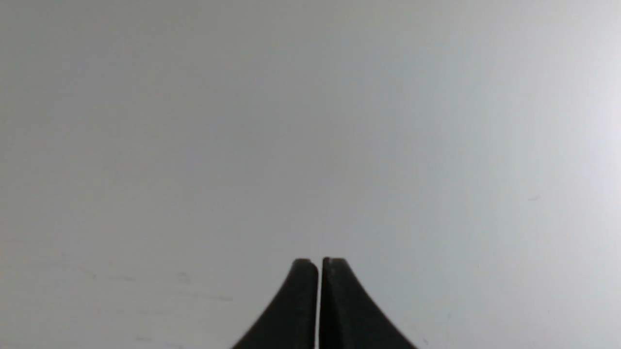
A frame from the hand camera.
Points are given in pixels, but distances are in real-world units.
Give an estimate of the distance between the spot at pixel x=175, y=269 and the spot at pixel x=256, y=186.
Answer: 155 mm
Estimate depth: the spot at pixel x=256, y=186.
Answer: 591 mm
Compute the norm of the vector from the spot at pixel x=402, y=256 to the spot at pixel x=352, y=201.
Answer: 101 mm
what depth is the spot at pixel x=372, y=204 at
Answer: 597 mm
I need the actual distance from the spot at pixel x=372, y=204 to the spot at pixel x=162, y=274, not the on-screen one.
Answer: 298 mm
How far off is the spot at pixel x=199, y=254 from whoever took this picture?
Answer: 591 mm
